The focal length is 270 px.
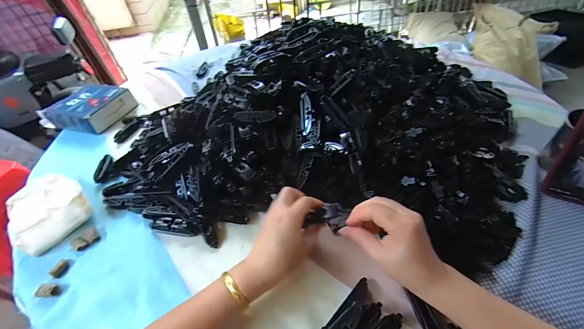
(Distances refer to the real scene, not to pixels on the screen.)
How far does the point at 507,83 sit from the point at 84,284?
964mm

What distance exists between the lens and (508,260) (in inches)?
13.66

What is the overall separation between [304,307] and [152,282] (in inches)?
8.16

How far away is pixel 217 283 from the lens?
0.979 ft

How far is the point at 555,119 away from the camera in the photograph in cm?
53.0

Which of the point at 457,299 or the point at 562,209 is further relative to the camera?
the point at 562,209

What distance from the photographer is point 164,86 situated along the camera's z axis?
0.787 meters

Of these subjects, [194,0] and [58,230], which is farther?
[194,0]

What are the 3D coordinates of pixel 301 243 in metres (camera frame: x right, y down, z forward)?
(0.011, 0.095, 0.321)

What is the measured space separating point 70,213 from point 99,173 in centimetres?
10.8

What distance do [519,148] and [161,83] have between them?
89.2 cm

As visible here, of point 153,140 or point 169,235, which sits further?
point 153,140

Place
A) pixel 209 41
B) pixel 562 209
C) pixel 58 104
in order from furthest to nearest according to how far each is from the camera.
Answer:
1. pixel 209 41
2. pixel 58 104
3. pixel 562 209

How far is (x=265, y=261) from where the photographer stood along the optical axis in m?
0.297

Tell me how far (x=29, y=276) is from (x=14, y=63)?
83.69 inches

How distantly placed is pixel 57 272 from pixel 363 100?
527 mm

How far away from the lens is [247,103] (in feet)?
1.586

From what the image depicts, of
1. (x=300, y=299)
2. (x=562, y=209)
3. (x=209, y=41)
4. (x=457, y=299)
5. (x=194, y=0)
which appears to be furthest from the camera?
(x=209, y=41)

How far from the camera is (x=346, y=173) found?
427 mm

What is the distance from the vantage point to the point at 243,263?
0.306 meters

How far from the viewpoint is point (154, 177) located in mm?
448

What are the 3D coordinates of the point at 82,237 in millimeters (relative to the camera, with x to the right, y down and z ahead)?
(-319, 111, 409)

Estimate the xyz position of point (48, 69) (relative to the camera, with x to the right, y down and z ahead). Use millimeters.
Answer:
(-1637, -636, 1797)
